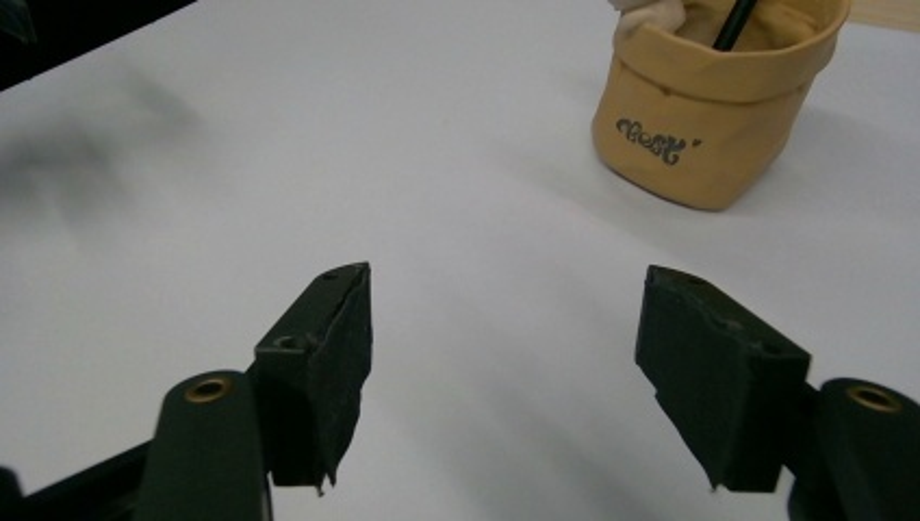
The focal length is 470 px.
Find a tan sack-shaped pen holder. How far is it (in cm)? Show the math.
Pixel: (697, 111)
Endpoints: (614, 47), (795, 114)
Size in pixels = sqrt((795 - 614)**2 + (114 - 47)**2) = 193 px
Real size ~ 7.5 cm
Distance from the camera = focal length * real size / size in pixels = 470 * 7.5 / 193 = 18.3 cm
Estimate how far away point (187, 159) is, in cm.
32.3
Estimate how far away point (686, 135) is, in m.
0.189
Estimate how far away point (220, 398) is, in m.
0.064
